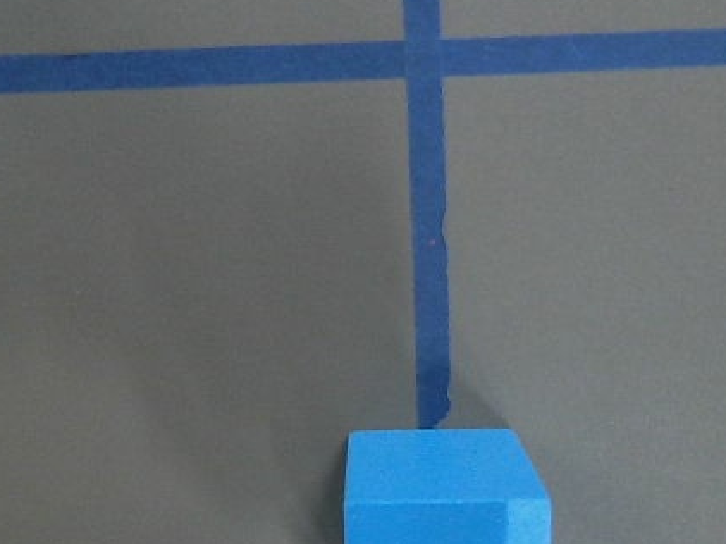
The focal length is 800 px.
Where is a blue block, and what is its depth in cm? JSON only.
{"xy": [434, 496], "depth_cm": 18.7}
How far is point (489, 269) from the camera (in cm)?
22.9
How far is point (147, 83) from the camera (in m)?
0.219
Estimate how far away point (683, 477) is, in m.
0.240
